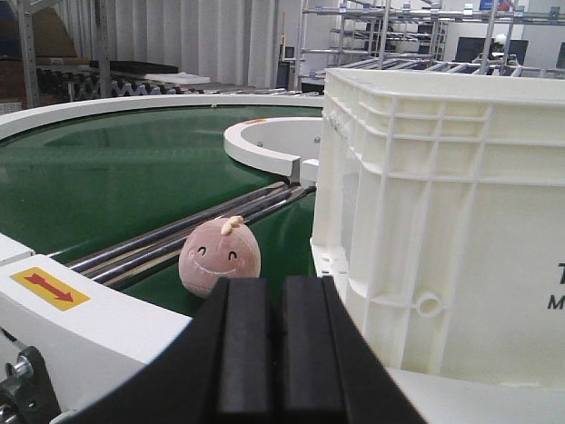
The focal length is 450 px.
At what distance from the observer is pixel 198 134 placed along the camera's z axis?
3.536ft

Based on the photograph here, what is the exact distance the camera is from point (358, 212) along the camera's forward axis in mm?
317

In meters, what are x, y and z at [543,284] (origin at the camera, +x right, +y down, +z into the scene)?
(0.178, 0.049, 0.314)

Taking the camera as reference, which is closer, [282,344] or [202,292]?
[282,344]

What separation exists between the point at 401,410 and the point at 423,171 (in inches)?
9.05

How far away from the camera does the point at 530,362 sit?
33.8 cm

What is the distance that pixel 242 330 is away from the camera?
3.64 inches

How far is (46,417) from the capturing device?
0.379 meters

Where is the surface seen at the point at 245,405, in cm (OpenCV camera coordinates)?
(-0.6, 3.2, 7.5)

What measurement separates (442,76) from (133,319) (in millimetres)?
417

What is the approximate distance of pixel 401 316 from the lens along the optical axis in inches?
12.38

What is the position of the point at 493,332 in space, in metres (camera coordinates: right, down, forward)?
(0.150, 0.086, 0.327)

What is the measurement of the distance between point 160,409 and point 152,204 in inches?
26.09

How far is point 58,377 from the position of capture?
1.216 ft

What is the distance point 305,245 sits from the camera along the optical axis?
0.621m

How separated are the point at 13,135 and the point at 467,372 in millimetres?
1015

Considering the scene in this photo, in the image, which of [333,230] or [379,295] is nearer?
[379,295]

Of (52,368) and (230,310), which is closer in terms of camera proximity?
(230,310)

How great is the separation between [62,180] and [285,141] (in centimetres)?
46.7

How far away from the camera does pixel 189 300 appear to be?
18.46 inches

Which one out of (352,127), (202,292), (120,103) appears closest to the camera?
(352,127)

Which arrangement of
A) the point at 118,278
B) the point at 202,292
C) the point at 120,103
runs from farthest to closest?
the point at 120,103, the point at 118,278, the point at 202,292

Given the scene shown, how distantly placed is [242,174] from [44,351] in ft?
1.734
